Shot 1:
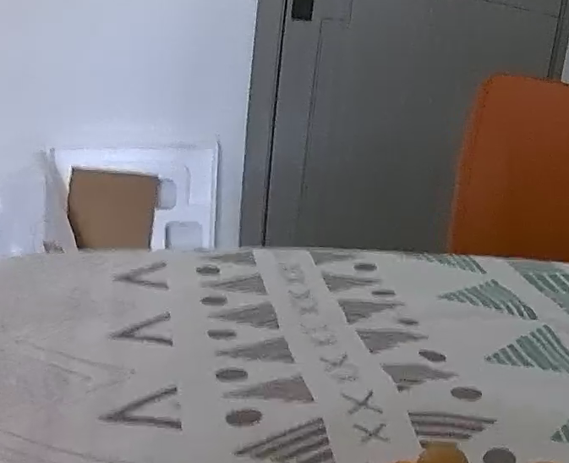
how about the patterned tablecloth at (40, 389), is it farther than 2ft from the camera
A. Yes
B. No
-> B
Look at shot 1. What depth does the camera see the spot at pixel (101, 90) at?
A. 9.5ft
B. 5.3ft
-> B
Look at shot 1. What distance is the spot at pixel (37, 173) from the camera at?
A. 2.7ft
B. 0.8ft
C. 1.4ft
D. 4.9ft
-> D
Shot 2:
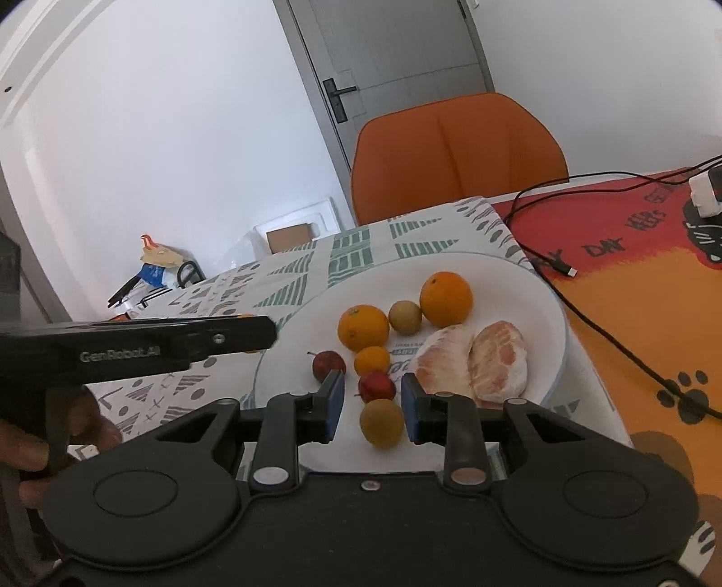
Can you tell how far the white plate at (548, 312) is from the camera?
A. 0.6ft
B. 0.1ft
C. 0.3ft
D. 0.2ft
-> A
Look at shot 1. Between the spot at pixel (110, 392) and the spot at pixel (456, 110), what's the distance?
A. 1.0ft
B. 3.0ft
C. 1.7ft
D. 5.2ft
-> D
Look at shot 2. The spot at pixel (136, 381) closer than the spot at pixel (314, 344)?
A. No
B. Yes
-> A
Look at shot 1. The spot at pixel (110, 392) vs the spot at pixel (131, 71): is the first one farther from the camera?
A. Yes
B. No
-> B
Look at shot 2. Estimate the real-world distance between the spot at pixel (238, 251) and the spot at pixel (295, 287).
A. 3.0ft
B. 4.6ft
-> B
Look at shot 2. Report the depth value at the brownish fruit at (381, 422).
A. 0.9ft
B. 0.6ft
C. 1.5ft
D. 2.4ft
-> B
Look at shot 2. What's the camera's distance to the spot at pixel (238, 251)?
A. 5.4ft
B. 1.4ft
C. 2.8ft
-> A
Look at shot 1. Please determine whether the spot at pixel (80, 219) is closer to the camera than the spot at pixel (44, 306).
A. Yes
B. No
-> B
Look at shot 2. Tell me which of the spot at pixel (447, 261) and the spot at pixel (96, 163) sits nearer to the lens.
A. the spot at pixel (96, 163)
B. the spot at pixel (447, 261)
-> B
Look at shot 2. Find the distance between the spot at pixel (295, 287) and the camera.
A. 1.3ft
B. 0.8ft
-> A
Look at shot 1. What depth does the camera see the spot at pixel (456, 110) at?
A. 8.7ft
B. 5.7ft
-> B
